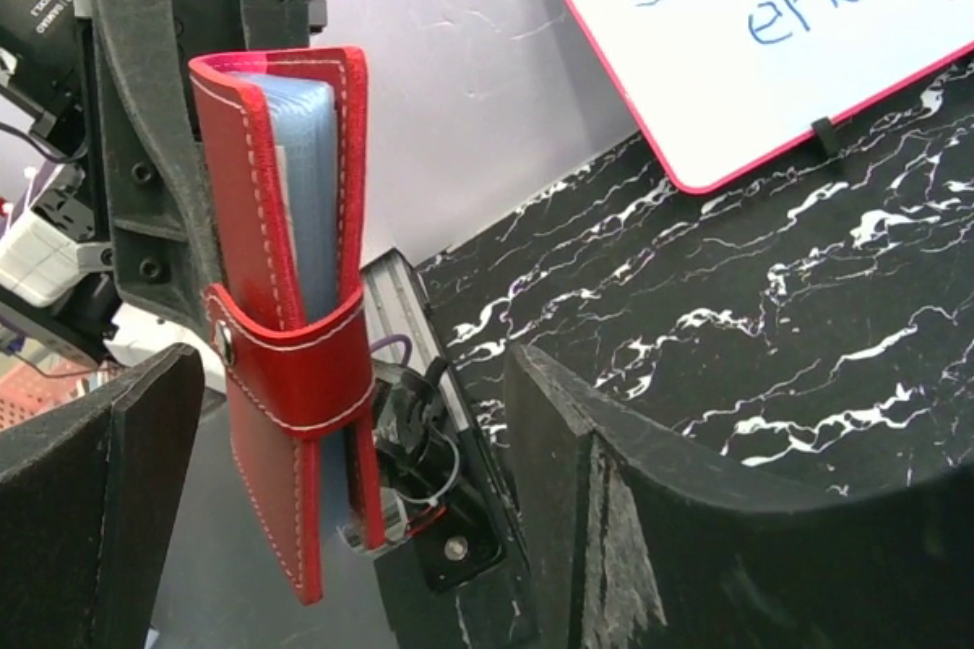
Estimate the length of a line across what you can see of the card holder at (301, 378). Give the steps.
Real size ≈ 11.1 cm
Edges: (277, 50), (299, 598)
Apparent size = √((299 - 277)² + (598 - 50)²) = 548 px
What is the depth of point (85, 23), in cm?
21.8
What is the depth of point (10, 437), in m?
0.092
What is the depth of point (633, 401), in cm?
56.5
